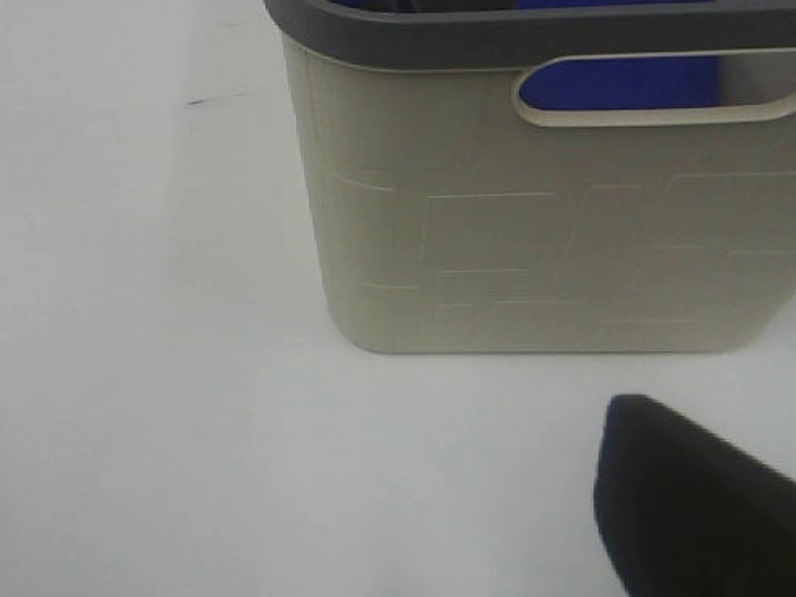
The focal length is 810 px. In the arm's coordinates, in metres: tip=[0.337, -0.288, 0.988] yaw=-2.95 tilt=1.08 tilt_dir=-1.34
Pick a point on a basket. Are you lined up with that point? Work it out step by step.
Basket: pixel (526, 214)
Going straight down, the gripper lands: below the image
Gap right in the image ≈ 0.087 m
Gap up in the image ≈ 0.154 m
Image right, in the arm's axes = (cos(yaw), sin(yaw)) = (cos(-2.95), sin(-2.95)) = (-0.982, -0.190)
Image up, in the arm's axes = (-sin(yaw), cos(yaw)) = (0.190, -0.982)
Move = gap right × image right + gap up × image up = 0.087 × (-0.982, -0.190) + 0.154 × (0.190, -0.982) = (-0.056, -0.168) m
Goal = tip + move = (0.337, -0.288) + (-0.056, -0.168) = (0.281, -0.456) m
Distance to move = √((-0.056)² + (-0.168)²) = 0.177 m
Lined up (within 0.02 m)? 0.177 ≥ 0.02, so no
